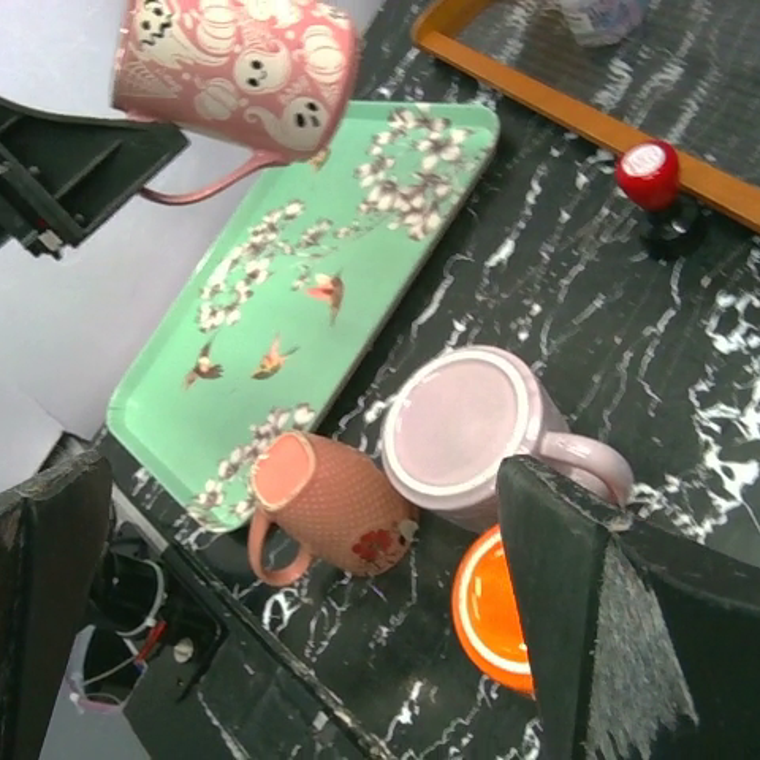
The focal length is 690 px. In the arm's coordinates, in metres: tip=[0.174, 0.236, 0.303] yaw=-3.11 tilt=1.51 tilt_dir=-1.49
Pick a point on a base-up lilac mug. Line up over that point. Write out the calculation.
Base-up lilac mug: pixel (472, 415)
Going straight down, the gripper lands at: (672, 687)
Error right in the picture ≈ -0.048 m
Error up in the picture ≈ 0.138 m
Picture right, in the arm's axes = (cos(yaw), sin(yaw)) = (cos(-3.11), sin(-3.11)) = (-1.000, -0.032)
Picture up, in the arm's axes = (-sin(yaw), cos(yaw)) = (0.032, -1.000)
Move = error right × picture right + error up × picture up = -0.048 × (-1.000, -0.032) + 0.138 × (0.032, -1.000) = (0.052, -0.136) m
New position = tip + move = (0.174, 0.236) + (0.052, -0.136) = (0.226, 0.100) m
Length of the move = √(0.052² + (-0.136)²) = 0.146 m
Lined up before the move (within 0.02 m)? 0.146 ≥ 0.02, so no
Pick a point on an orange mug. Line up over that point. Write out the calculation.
Orange mug: pixel (328, 497)
Going straight down, the gripper lands at: (672, 687)
Error right in the picture ≈ -0.149 m
Error up in the picture ≈ 0.117 m
Picture right, in the arm's axes = (cos(yaw), sin(yaw)) = (cos(-3.11), sin(-3.11)) = (-1.000, -0.032)
Picture up, in the arm's axes = (-sin(yaw), cos(yaw)) = (0.032, -1.000)
Move = error right × picture right + error up × picture up = -0.149 × (-1.000, -0.032) + 0.117 × (0.032, -1.000) = (0.153, -0.112) m
New position = tip + move = (0.174, 0.236) + (0.153, -0.112) = (0.327, 0.124) m
Length of the move = √(0.153² + (-0.112)²) = 0.190 m
Lined up before the move (within 0.02 m)? 0.190 ≥ 0.02, so no
